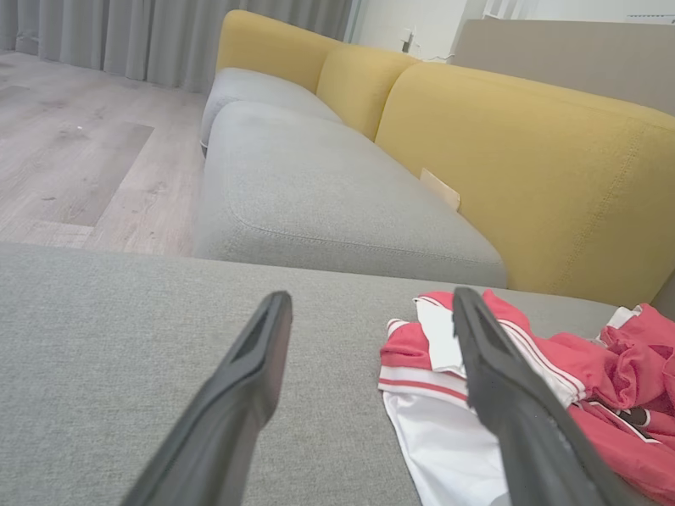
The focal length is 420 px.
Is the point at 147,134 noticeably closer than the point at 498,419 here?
No

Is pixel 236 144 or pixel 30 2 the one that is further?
pixel 30 2

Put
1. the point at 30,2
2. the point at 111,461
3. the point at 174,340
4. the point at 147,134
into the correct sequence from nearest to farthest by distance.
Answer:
the point at 111,461 → the point at 174,340 → the point at 147,134 → the point at 30,2

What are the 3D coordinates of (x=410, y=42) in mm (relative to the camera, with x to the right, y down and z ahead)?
(397, -1137, 2236)

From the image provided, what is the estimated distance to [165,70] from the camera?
337.4 centimetres

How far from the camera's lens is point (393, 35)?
251.0 cm

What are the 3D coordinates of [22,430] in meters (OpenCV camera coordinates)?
(-0.162, 0.092, 0.215)

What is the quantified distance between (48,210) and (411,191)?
3.268ft

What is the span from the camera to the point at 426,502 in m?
0.223

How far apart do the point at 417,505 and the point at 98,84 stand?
3.267 meters

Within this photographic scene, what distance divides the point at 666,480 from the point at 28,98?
268.7 centimetres

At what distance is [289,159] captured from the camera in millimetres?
895

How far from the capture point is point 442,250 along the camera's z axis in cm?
73.8

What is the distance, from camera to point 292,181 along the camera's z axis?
77.6cm

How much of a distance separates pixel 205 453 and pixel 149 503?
10 mm

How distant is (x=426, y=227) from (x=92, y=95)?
2499mm

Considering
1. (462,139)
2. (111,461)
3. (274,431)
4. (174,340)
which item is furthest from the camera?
(462,139)

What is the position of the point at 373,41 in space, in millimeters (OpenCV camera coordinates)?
(246, -1429, 2820)

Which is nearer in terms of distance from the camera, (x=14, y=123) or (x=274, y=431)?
(x=274, y=431)

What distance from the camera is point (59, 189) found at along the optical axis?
1.319 meters

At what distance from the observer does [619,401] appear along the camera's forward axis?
1.022 feet

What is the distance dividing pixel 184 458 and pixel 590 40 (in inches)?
56.16

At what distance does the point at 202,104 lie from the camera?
3091 millimetres
